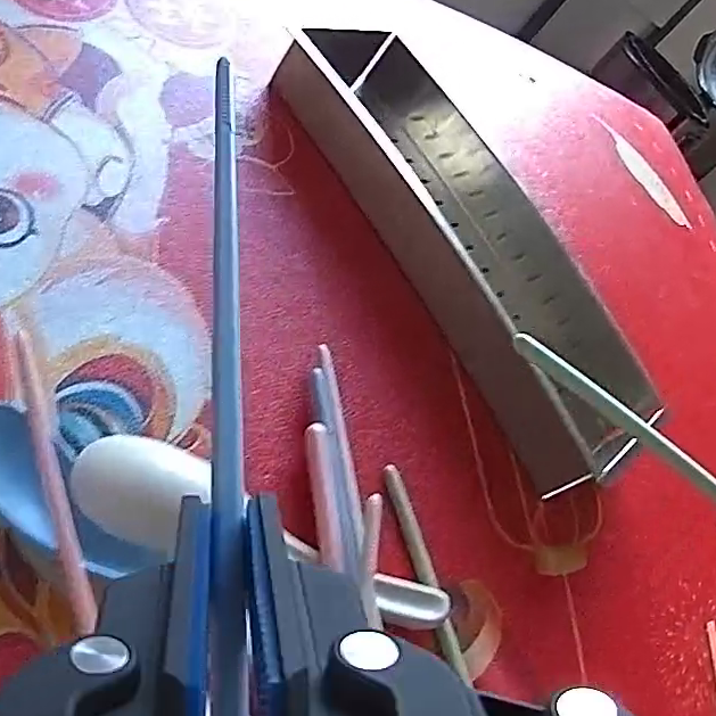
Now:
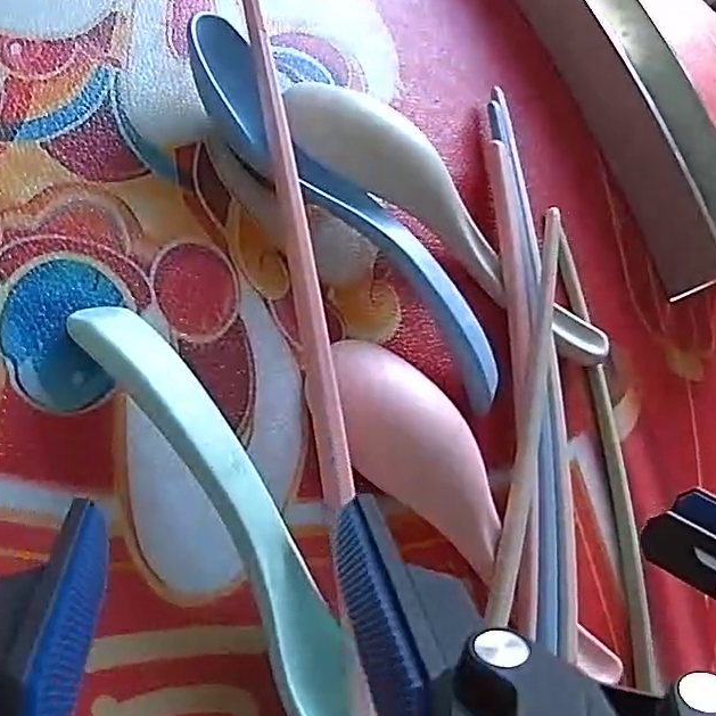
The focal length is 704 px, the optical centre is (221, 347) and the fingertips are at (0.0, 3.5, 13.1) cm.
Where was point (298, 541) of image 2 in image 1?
out of view
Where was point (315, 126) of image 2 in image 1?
[101, 499]
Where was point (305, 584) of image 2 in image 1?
out of view
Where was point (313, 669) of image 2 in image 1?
out of view
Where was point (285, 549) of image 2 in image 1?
out of view
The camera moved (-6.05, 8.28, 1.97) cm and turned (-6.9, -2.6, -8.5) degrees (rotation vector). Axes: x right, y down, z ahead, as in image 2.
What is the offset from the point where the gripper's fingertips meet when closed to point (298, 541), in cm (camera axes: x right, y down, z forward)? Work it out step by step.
Same point in image 1: out of view, so can't triangulate
Depth by eye ~ 17.7 cm
Right of the camera = (x - centre x) * depth / focal length = (298 - 221) * 17.7 / 704 = 1.9 cm
Down from the camera = (y - centre y) * depth / focal length = (541 - 347) * 17.7 / 704 = 4.9 cm
Offset = (right, down, depth) - fingertips = (1.9, 4.9, 17.7) - (0.0, 3.5, 13.1) = (1.9, 1.4, 4.6) cm
If I closed now, would that point be between the fingertips? no
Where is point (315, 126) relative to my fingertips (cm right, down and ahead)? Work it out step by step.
Same point in image 1: (101, 499)
Lens distortion: small
Without the rotation = (101, 499) rotated by (6.9, 2.6, 8.5) degrees = (121, 395)
Disparity in y = 395 - 126 = 269 px
Pixels from centre = 395 - 347 = 48 px
Depth = (focal length * move down - pixels from centre * move ahead) / disparity = (704 * 8.28 - 48 * 1.97) / 269 = (5829.12 - 94.56) / 269 = 5734.56 / 269 = 21.3 cm
Right of the camera ~ 3.0 cm
Down from the camera ~ -7.0 cm
Offset = (right, down, depth) - fingertips = (3.0, -7.0, 21.3) - (0.0, 3.5, 13.1) = (3.0, -10.5, 8.2) cm
If I closed now, would that point be between the fingertips? no
